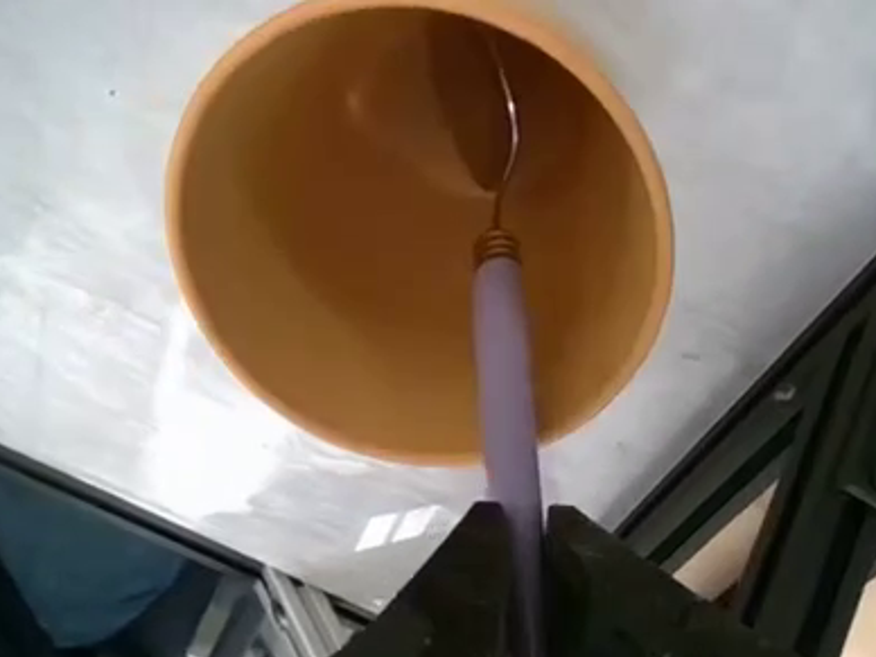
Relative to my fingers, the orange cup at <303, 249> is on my left.
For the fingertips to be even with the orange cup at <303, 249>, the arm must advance 5 centimeters.
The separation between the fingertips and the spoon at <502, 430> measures 2 centimeters.
